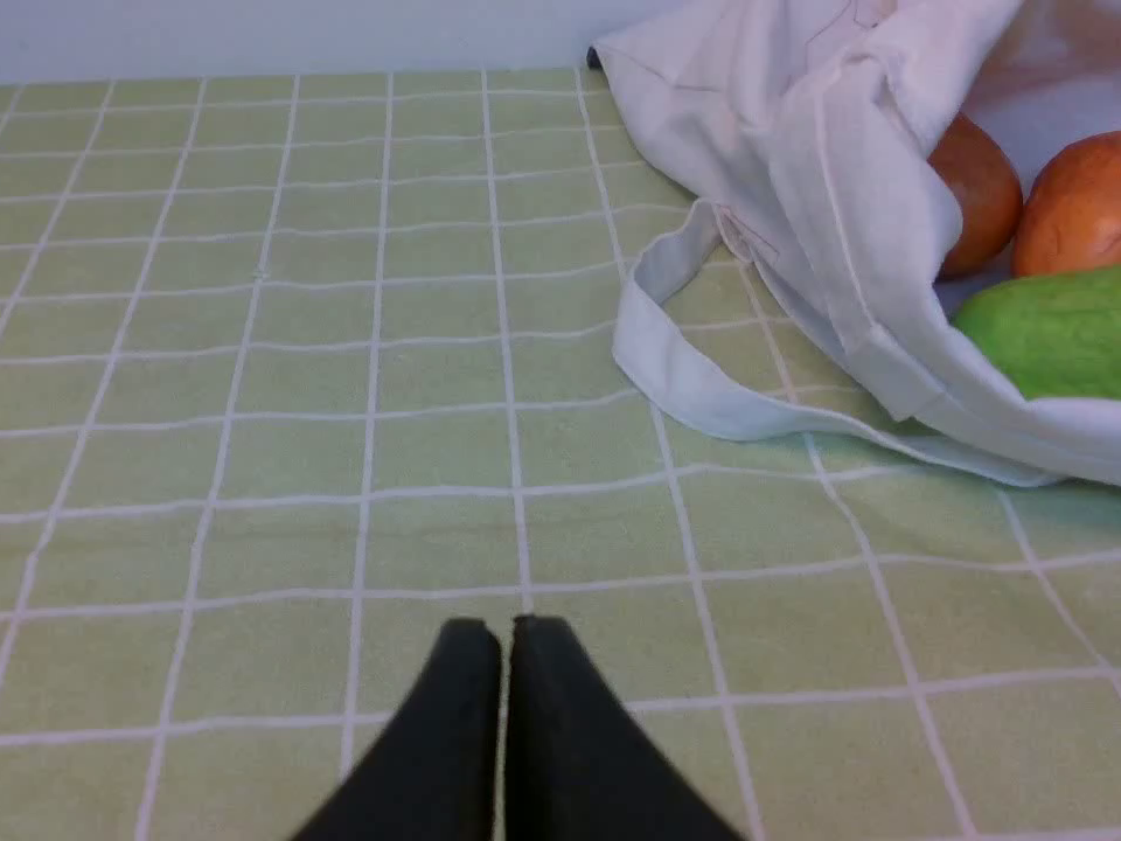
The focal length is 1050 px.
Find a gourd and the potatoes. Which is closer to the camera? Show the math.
Gourd: at (1098, 333), depth ≈ 28.5 cm
Potatoes: at (980, 193), depth ≈ 35.5 cm
Comparison: 28.5 < 35.5
Closer to the camera: gourd
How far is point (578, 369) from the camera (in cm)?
36.0
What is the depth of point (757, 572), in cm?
29.3
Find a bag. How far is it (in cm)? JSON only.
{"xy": [780, 153], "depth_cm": 31.1}
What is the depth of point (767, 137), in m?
0.324
